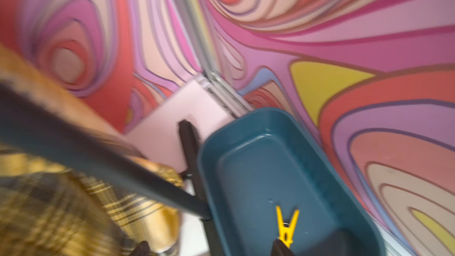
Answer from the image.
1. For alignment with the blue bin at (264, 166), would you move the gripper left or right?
right
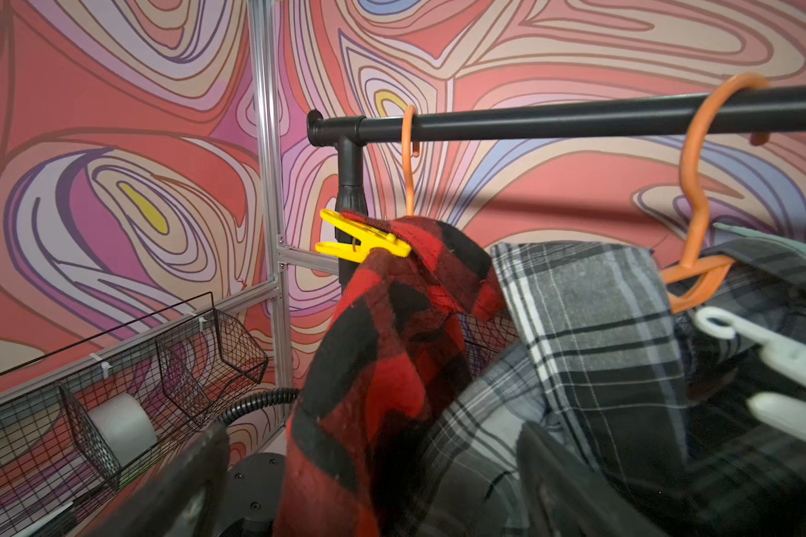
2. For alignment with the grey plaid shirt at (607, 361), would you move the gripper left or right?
right
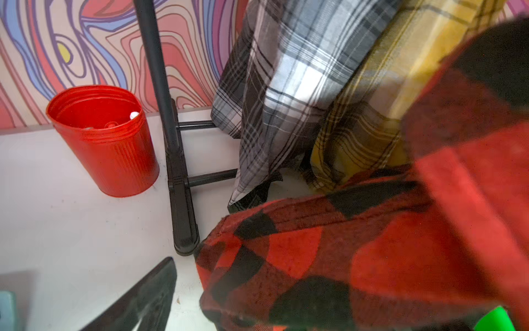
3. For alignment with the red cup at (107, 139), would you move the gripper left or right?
left
